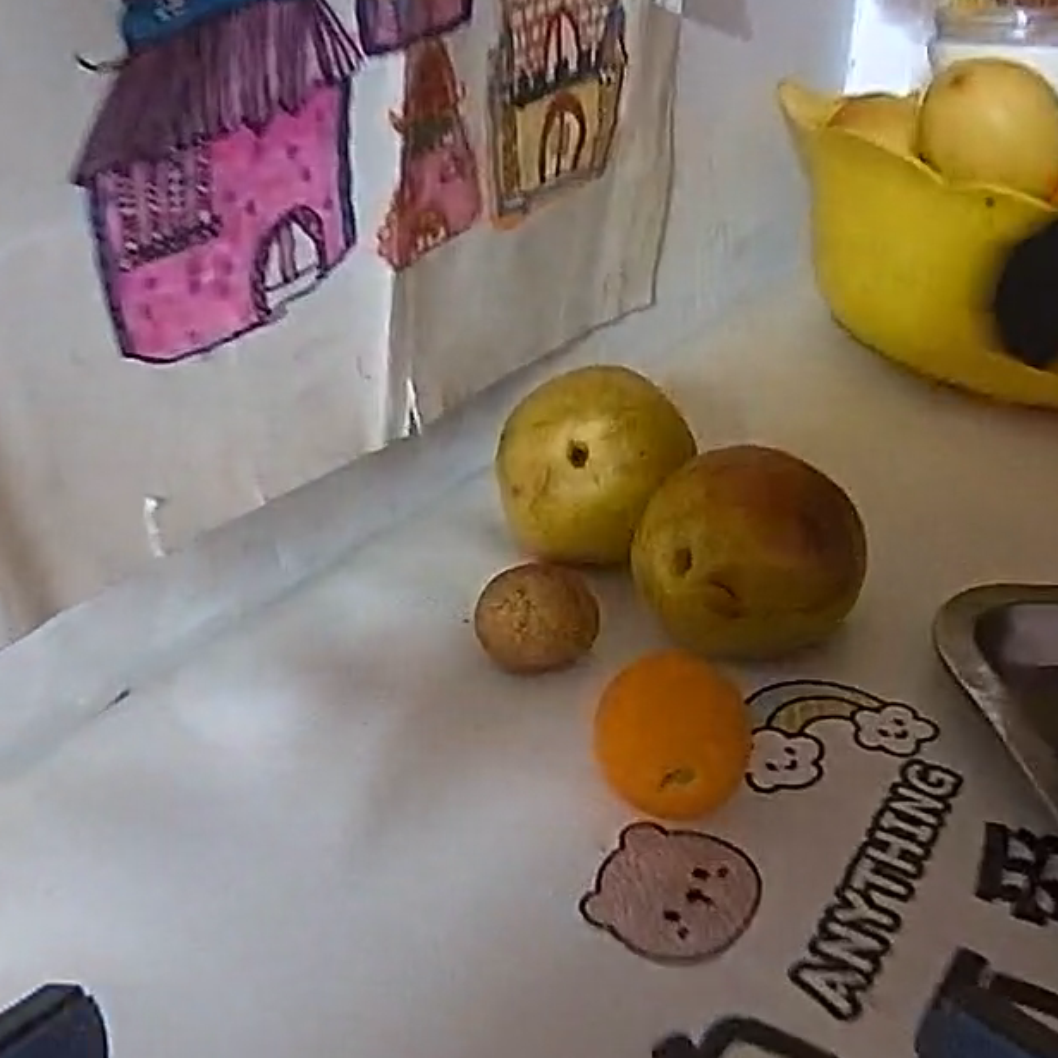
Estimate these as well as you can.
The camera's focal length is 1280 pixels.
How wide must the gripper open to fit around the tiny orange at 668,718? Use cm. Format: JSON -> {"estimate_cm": 3.2}
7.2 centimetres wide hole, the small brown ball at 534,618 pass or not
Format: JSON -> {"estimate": true}
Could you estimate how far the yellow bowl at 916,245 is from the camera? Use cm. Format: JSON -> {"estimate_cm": 44.0}
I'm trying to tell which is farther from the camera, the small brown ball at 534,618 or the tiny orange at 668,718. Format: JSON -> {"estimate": "small brown ball"}
